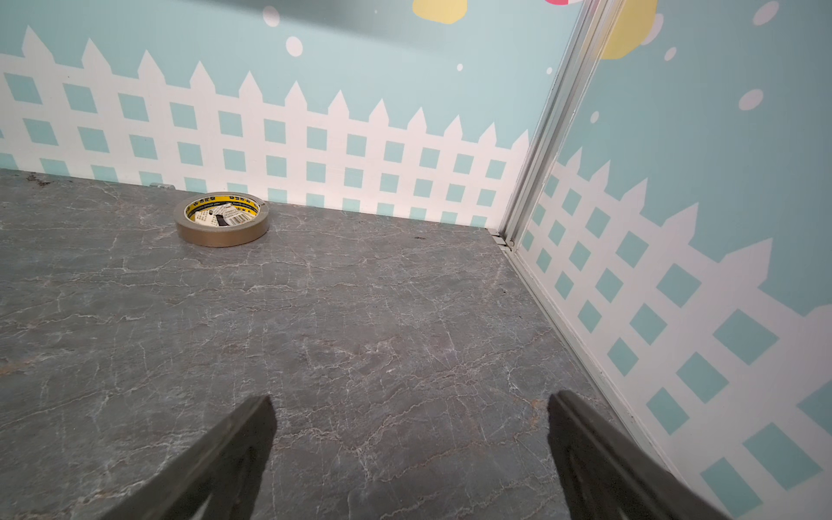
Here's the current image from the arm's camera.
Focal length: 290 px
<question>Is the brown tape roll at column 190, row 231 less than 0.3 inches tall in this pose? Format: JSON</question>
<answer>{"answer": false}</answer>
